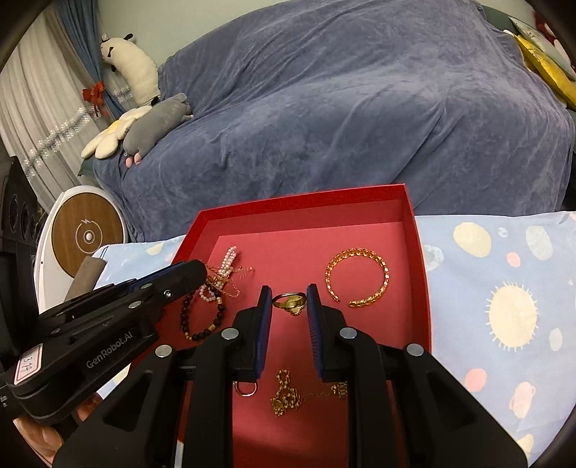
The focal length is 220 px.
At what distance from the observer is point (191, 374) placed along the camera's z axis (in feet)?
0.200

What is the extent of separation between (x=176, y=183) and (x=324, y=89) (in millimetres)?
649

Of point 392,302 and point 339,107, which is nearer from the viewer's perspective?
point 392,302

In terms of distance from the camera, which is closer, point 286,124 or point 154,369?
point 154,369

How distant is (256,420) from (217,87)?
127.2 centimetres

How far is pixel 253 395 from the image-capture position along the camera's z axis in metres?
0.150

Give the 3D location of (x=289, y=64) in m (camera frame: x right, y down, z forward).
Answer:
(0.007, -0.716, 0.737)

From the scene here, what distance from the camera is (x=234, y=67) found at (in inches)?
33.37

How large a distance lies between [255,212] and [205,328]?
141 mm

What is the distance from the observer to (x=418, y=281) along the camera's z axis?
138mm

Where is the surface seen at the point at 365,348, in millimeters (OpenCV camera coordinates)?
(27, 40, 67)

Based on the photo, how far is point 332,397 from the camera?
0.434 feet

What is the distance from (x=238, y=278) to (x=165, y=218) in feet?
2.881

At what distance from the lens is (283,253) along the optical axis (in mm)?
241

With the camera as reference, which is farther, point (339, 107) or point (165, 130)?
point (165, 130)

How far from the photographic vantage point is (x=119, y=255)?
0.378m

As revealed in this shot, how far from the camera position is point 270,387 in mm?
152
